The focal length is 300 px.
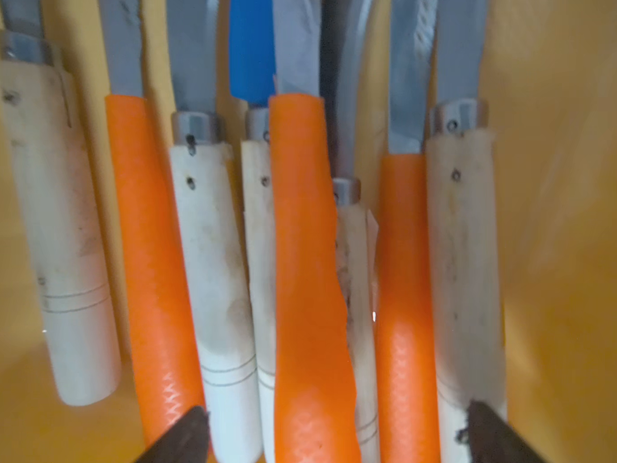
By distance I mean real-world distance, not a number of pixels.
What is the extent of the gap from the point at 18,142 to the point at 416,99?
144mm

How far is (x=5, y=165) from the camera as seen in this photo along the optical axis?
12.6cm

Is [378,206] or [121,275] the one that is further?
[121,275]

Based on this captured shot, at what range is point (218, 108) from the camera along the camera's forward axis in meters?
0.11

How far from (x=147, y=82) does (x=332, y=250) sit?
3.55 inches

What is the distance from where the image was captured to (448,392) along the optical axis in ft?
0.34

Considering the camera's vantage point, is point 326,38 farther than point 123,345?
No

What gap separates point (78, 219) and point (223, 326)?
0.07 m

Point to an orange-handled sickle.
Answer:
(310, 294)

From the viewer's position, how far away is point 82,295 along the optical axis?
129 mm

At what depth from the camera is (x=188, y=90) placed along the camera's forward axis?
0.341 ft

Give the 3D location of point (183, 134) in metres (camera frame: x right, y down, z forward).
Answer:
(-0.041, -0.030, 0.101)

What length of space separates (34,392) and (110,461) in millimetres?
50

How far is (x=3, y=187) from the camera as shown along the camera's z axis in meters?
0.13

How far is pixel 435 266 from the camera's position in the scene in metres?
0.10

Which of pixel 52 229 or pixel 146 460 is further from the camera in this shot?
pixel 52 229

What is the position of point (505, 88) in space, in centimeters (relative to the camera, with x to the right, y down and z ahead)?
(6.4, -4.3, 10.0)

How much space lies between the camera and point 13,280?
13.8cm
